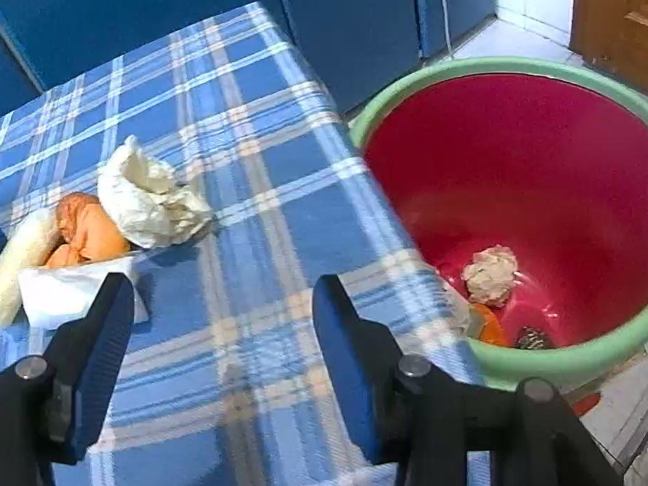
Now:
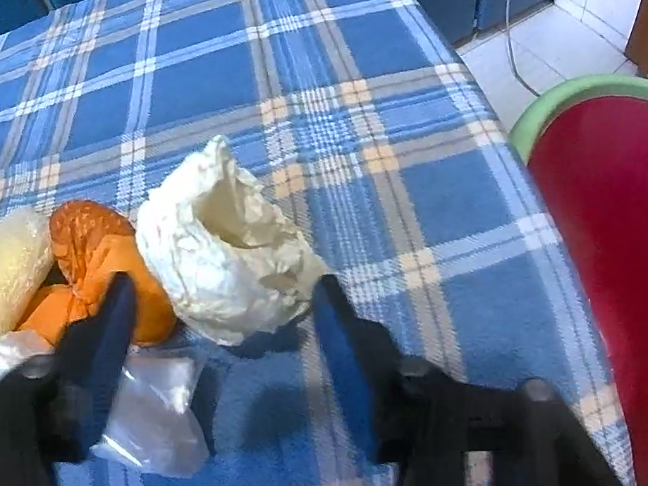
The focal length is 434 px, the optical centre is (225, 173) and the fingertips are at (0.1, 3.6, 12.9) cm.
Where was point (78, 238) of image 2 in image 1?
[72, 210]
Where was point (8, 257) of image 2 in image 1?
[31, 231]
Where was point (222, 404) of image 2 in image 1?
[156, 292]
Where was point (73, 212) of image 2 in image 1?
[68, 198]
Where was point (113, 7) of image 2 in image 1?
[89, 84]
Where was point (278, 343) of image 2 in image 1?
[185, 255]
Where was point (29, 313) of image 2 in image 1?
[47, 260]
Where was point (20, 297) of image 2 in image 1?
[40, 253]
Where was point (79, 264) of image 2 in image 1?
[73, 226]
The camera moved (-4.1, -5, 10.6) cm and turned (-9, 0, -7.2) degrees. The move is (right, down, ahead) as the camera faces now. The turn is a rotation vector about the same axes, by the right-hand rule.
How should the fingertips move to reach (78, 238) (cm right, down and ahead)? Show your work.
Match in image 1: (72, 210)
Lens distortion: small
Without the rotation = (72, 210) rotated by (9, 0, 7.2) degrees = (72, 122)
Shift in y = 122 - 238 = -116 px
Pixels from centre = 122 - 173 = -51 px
Depth = (focal length · move down - pixels from centre · move ahead) / shift = (434 · (-5) - (-51) · 10.6) / (-116) = (-2170 - (-540.6)) / (-116) = -1629.4 / (-116) = 14.0 cm
Right of the camera ≈ -5.0 cm
Down from the camera ≈ 2.2 cm
From the fingertips = (right, down, depth) - fingertips = (-5.0, 2.2, 14.0) - (0.1, 3.6, 12.9) = (-5.1, -1.4, 1.1) cm
Between the fingers? no
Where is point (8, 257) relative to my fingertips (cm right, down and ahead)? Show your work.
Match in image 1: (31, 231)
Lens distortion: significant, but it mostly cancels in the depth
Without the rotation = (31, 231) rotated by (9, 0, 7.2) degrees = (30, 138)
Shift in y = 138 - 257 = -119 px
Pixels from centre = 138 - 173 = -35 px
Depth = (focal length · move down - pixels from centre · move ahead) / shift = (434 · (-5) - (-35) · 10.6) / (-119) = (-2170 - (-371)) / (-119) = -1799 / (-119) = 15.1 cm
Right of the camera ≈ -8.4 cm
Down from the camera ≈ 3.3 cm
From the fingertips = (right, down, depth) - fingertips = (-8.4, 3.3, 15.1) - (0.1, 3.6, 12.9) = (-8.5, -0.3, 2.2) cm
Between the fingers? no
